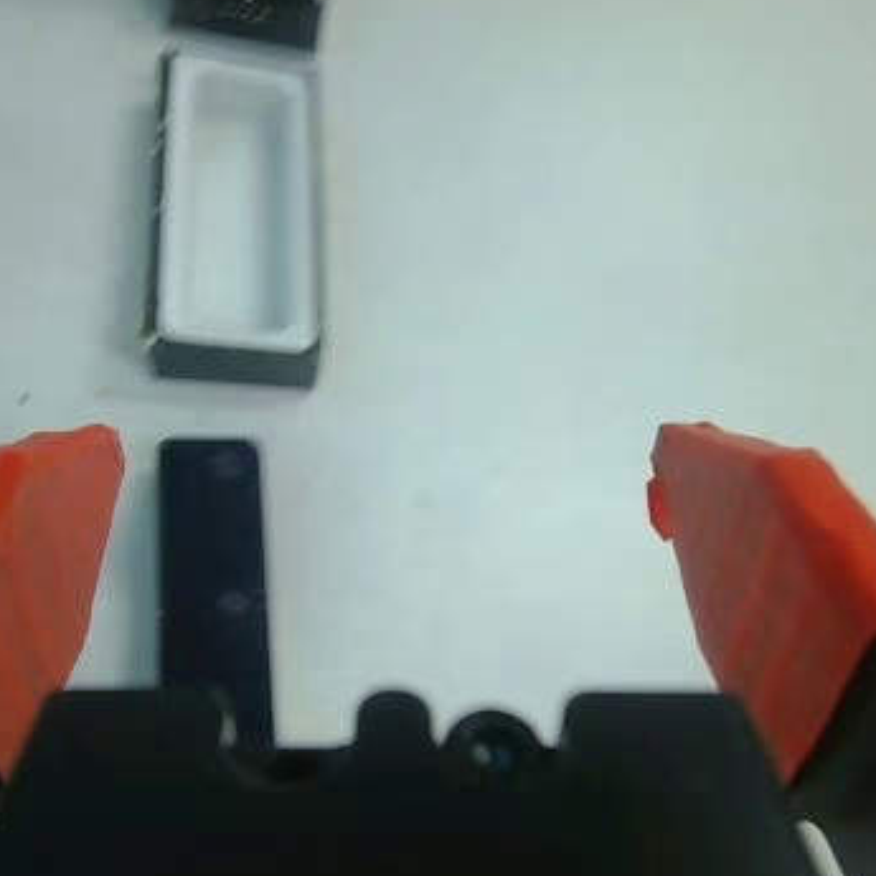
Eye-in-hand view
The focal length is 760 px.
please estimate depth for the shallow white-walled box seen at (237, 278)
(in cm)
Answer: 23.0
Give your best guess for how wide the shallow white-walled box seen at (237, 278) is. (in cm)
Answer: 4.6
